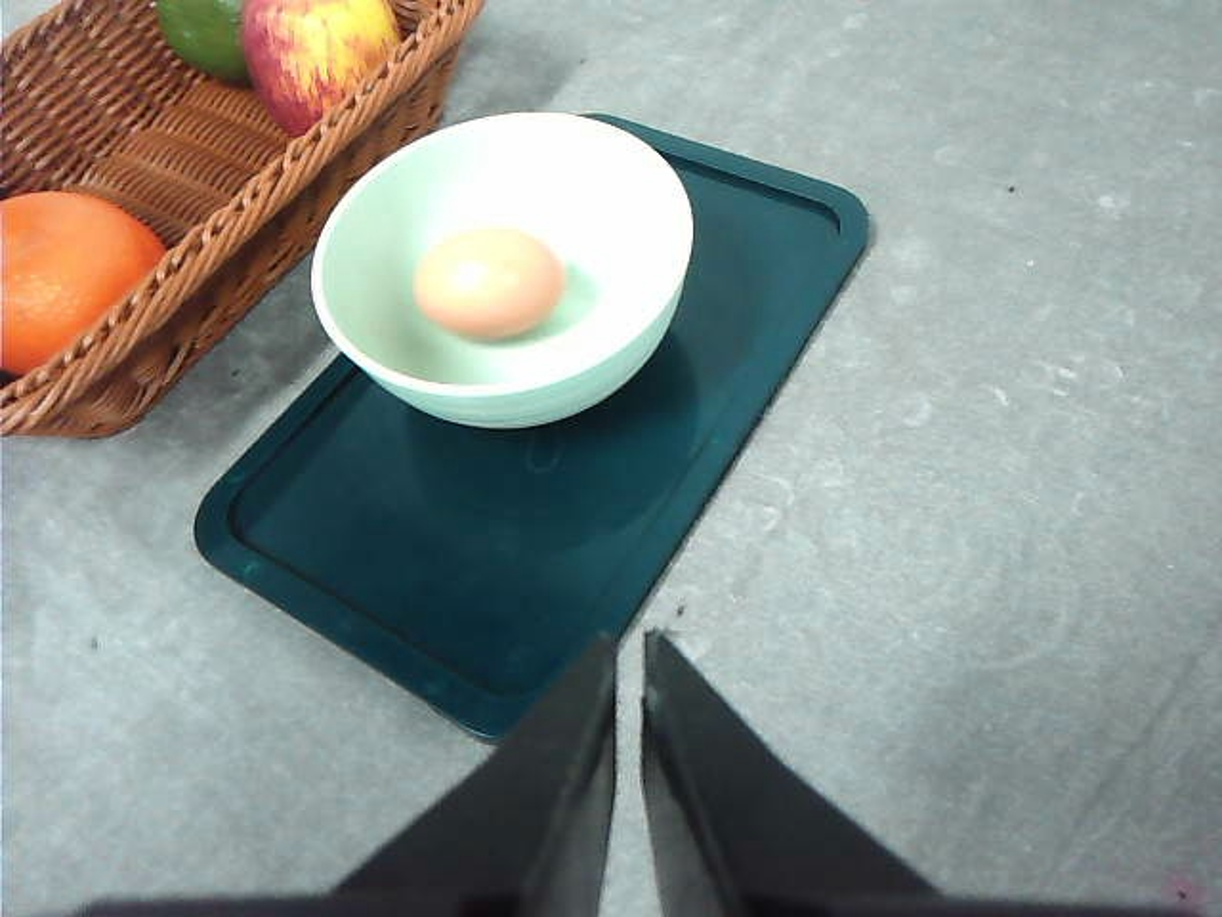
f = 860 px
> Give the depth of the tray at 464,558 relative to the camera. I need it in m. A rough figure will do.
about 0.30 metres
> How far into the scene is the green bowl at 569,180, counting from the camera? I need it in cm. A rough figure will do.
about 34 centimetres
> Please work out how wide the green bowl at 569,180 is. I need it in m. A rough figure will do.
about 0.13 metres
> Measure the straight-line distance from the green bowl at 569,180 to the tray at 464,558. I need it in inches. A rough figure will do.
about 6 inches
